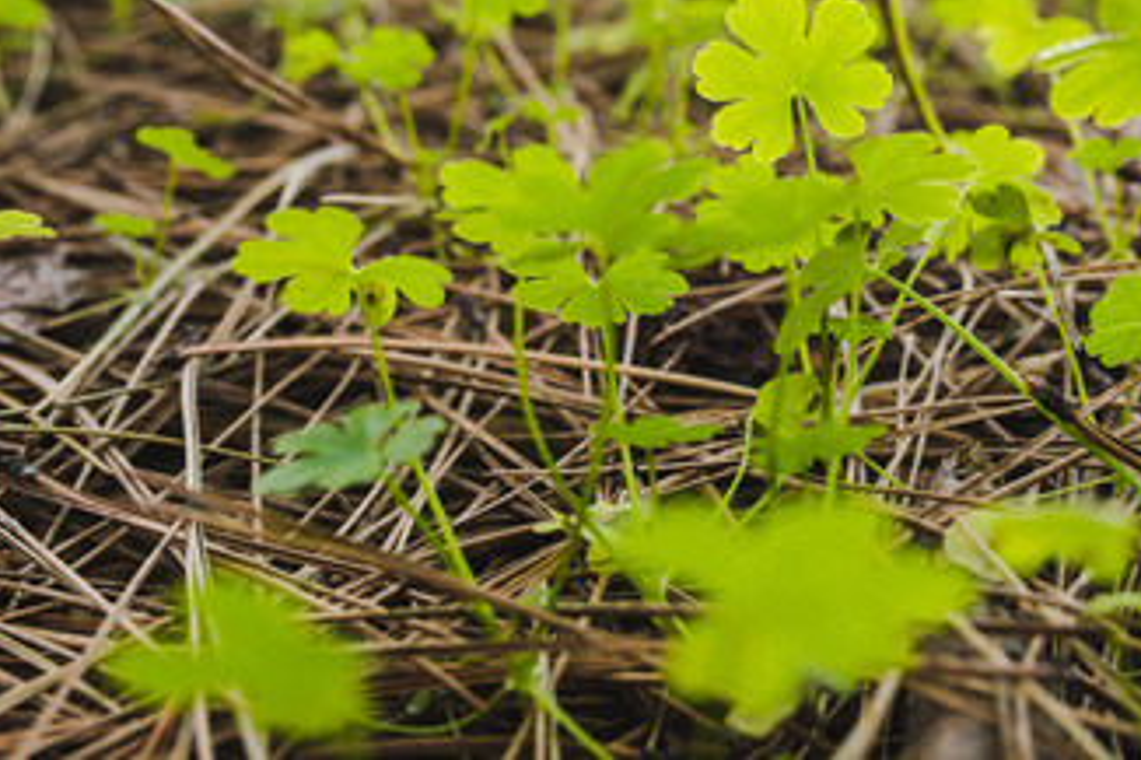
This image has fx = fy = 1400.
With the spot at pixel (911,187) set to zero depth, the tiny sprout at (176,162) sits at 8.3cm.
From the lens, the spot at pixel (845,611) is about 16.5cm away.
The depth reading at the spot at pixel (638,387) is 28.6cm.
